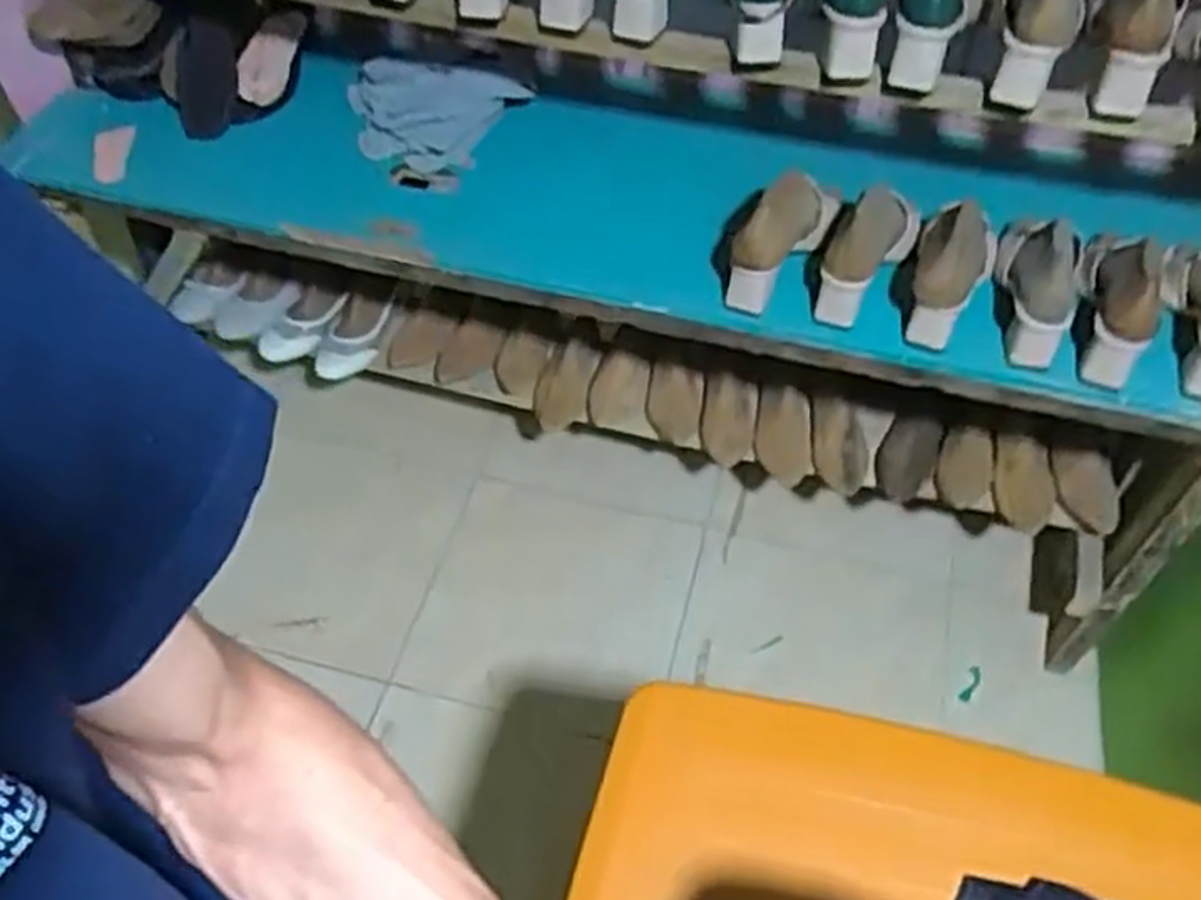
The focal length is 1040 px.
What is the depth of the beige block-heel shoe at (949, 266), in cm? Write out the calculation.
Edges: (968, 199), (931, 350)
Real span parallel to the image plane ≈ 17.3 cm
Span in pixels = √((968 − 931)² + (350 − 199)²) = 155 px
Depth = focal length × real span ÷ span in pixels = 1040 × 17.3 ÷ 155 = 116.1 cm
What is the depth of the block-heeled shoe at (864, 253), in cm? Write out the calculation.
Edges: (904, 197), (814, 319)
Real span parallel to the image plane ≈ 17.3 cm
Span in pixels = √((904 − 814)² + (319 − 197)²) = 152 px
Depth = focal length × real span ÷ span in pixels = 1040 × 17.3 ÷ 152 = 118.4 cm
